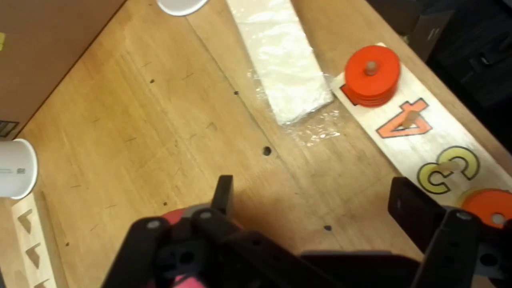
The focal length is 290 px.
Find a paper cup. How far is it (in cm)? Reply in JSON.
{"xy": [16, 166], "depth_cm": 41.0}
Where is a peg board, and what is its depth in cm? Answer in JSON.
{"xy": [420, 145], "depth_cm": 22.4}
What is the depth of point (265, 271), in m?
0.080
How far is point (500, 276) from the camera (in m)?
0.112
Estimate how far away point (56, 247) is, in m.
0.393
